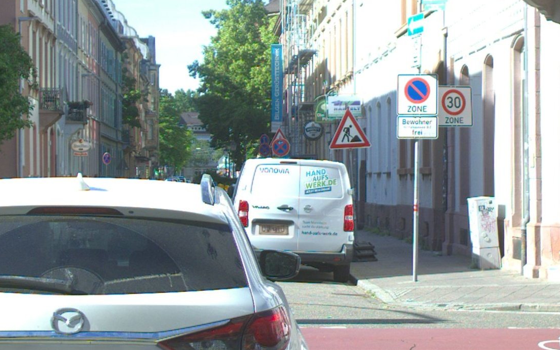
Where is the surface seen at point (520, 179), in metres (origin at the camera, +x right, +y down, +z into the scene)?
(3.79, 0.08, 27.58)

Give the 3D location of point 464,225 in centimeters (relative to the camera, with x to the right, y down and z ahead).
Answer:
(351, 96, 3320)

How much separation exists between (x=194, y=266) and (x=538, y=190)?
2093cm

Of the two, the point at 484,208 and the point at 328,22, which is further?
the point at 328,22

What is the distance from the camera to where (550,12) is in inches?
960

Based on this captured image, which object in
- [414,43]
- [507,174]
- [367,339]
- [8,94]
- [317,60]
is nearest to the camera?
[367,339]

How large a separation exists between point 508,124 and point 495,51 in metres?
1.35

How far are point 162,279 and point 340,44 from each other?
6410 centimetres

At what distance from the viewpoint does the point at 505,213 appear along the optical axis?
27.5m

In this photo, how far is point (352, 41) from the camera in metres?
62.4

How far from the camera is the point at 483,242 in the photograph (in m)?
31.5

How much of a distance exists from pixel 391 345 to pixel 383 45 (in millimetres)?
36550

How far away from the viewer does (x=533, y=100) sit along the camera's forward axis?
26.9 metres

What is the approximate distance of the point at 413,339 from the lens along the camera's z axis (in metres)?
15.1

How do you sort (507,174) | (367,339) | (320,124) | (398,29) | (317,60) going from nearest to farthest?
(367,339) → (507,174) → (398,29) → (320,124) → (317,60)

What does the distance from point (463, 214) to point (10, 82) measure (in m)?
10.5

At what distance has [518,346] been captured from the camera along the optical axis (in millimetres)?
14492

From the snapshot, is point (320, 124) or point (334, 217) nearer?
point (334, 217)

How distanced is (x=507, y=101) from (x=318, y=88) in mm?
43573

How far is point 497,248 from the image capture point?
2748 centimetres

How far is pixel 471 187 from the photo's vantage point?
1302 inches

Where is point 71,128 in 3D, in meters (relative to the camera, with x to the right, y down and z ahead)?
(-9.50, -2.11, 79.63)

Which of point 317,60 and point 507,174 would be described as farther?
point 317,60
